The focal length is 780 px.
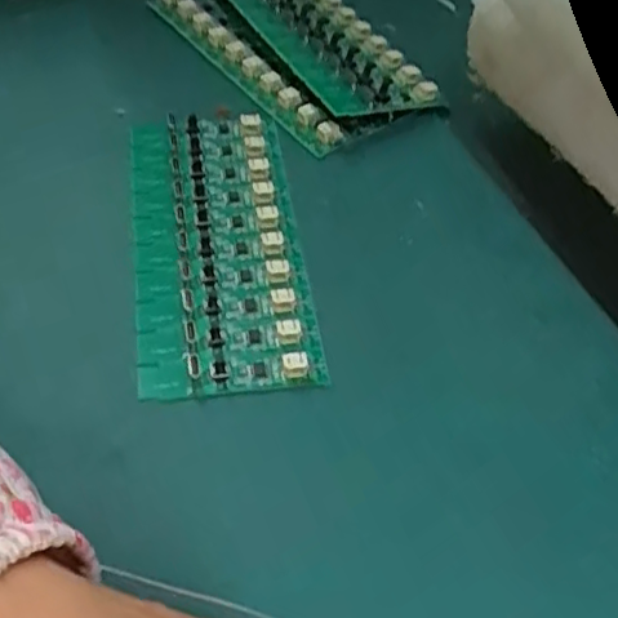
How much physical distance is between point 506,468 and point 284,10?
25.2cm

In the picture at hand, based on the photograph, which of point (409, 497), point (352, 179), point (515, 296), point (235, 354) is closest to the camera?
point (409, 497)

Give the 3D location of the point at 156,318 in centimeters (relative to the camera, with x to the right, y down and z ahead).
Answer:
(-5.4, 0.3, 27.6)

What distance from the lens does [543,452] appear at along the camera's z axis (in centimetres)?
25.7

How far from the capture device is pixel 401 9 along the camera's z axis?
0.401 meters

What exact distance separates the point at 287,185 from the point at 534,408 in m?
0.133

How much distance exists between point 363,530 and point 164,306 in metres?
0.106

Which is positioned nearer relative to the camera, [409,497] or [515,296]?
[409,497]

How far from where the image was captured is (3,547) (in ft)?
0.548

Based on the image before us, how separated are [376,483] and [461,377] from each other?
0.178ft

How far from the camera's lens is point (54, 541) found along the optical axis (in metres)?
0.180

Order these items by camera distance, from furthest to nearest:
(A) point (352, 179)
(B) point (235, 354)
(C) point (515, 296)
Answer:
(A) point (352, 179) > (C) point (515, 296) > (B) point (235, 354)

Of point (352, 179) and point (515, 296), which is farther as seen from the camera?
point (352, 179)

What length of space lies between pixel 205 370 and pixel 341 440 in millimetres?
50

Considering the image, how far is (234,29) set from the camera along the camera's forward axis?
1.283ft

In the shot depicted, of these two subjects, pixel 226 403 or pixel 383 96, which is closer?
pixel 226 403

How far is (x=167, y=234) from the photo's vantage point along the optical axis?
0.294 m

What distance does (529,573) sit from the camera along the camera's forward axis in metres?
0.230

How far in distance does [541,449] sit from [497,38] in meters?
0.161

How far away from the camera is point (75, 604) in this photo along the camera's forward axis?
164 mm

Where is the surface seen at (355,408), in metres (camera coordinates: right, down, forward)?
(0.015, 0.033, 0.260)

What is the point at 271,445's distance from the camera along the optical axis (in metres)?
0.247

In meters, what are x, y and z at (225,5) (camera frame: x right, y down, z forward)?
(-0.043, -0.154, 0.401)
